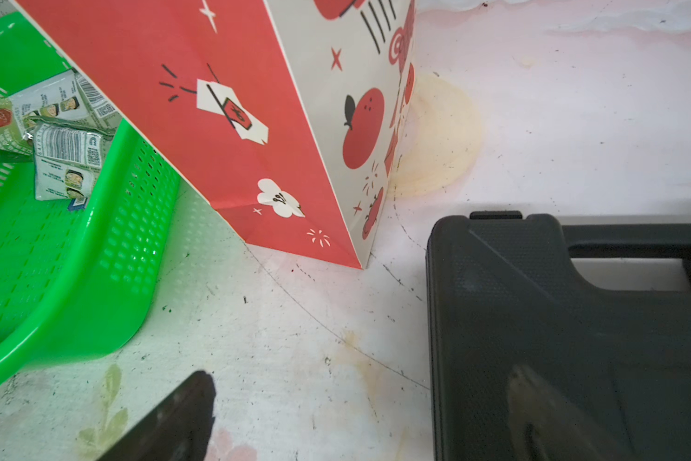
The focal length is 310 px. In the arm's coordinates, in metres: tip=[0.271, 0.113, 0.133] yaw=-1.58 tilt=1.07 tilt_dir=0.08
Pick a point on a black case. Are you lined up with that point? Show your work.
Black case: at (681, 367)
Spot straight below the gripper: (387, 410)
Gap right in the picture ≈ 0.127 m
Gap up in the picture ≈ 0.010 m
Picture right, in the arm's axes = (cos(yaw), sin(yaw)) = (cos(-1.58), sin(-1.58)) = (-0.009, -1.000)
Picture up, in the arm's axes = (-sin(yaw), cos(yaw)) = (1.000, -0.009)
Move = gap right × picture right + gap up × picture up = 0.127 × (-0.009, -1.000) + 0.010 × (1.000, -0.009) = (0.009, -0.127) m
New position = tip + move = (0.271, 0.113) + (0.009, -0.127) = (0.280, -0.014) m
Length of the move = √(0.009² + (-0.127)²) = 0.127 m
Lined up (within 0.02 m)? 0.127 ≥ 0.02, so no
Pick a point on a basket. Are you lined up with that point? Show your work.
Basket: at (37, 278)
Spot straight below the gripper: (387, 410)
Gap right in the picture ≈ -0.305 m
Gap up in the picture ≈ 0.090 m
Picture right, in the arm's axes = (cos(yaw), sin(yaw)) = (cos(-1.58), sin(-1.58)) = (-0.009, -1.000)
Picture up, in the arm's axes = (-sin(yaw), cos(yaw)) = (1.000, -0.009)
Move = gap right × picture right + gap up × picture up = -0.305 × (-0.009, -1.000) + 0.090 × (1.000, -0.009) = (0.093, 0.304) m
New position = tip + move = (0.271, 0.113) + (0.093, 0.304) = (0.364, 0.417) m
Length of the move = √(0.093² + 0.304²) = 0.318 m
Lined up (within 0.02 m)? 0.318 ≥ 0.02, so no
